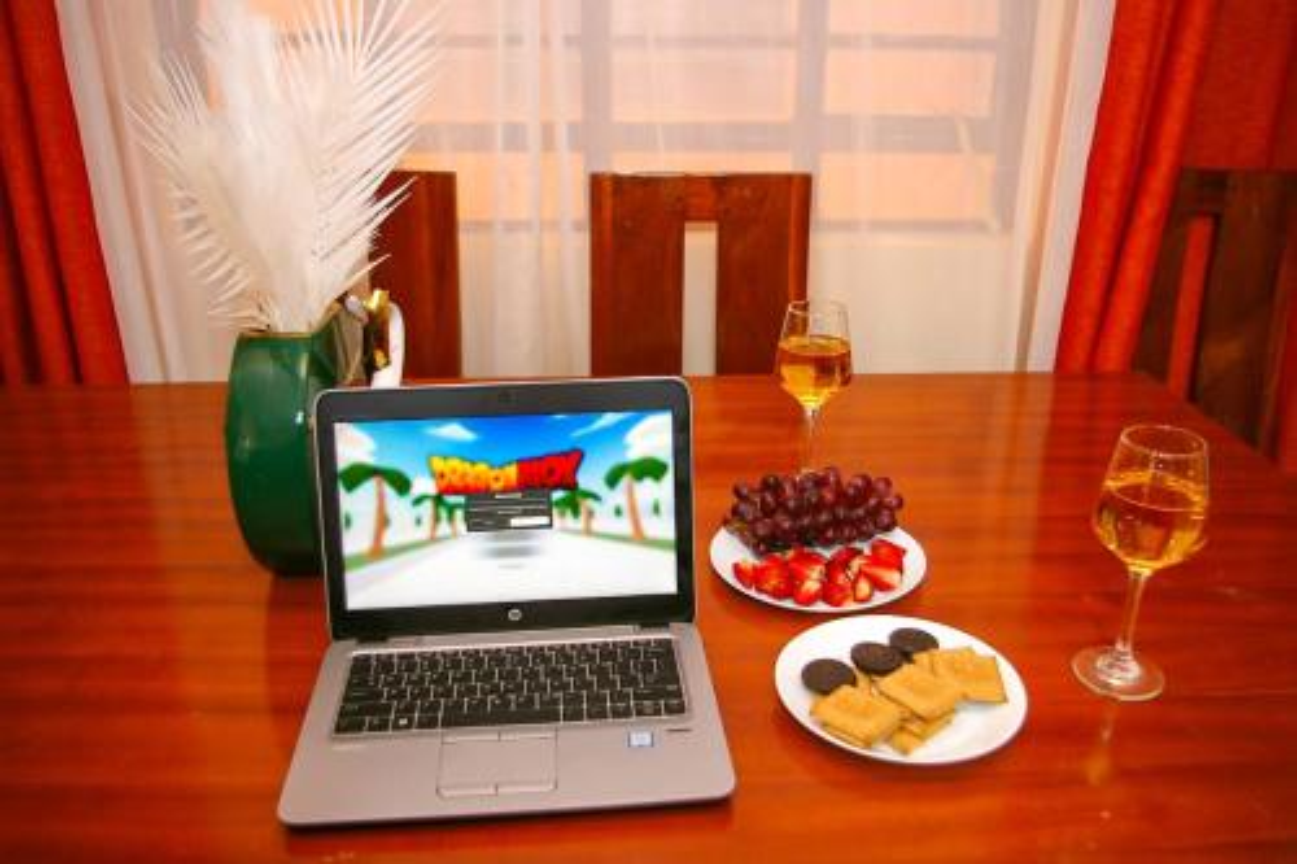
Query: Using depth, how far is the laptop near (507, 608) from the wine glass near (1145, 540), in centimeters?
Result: 50.1
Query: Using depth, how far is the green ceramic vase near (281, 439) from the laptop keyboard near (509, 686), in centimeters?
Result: 31.3
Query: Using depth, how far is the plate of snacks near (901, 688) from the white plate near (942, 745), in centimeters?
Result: 5.4
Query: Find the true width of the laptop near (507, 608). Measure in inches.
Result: 11.9
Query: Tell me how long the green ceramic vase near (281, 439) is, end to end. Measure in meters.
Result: 0.199
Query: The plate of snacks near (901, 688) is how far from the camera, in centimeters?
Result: 130.4
